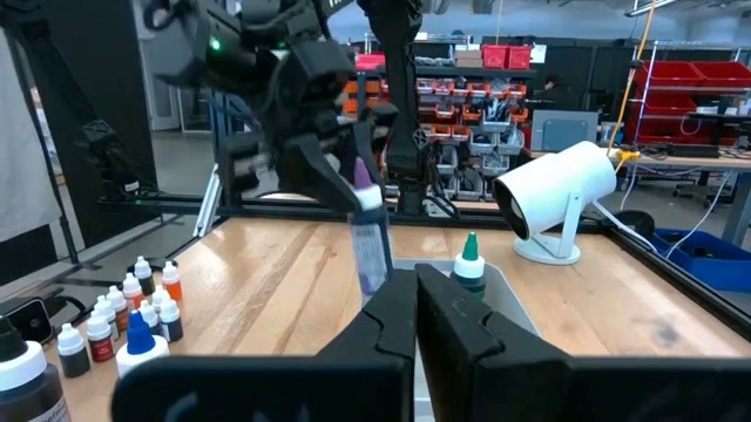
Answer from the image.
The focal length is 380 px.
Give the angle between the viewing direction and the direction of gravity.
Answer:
71 degrees
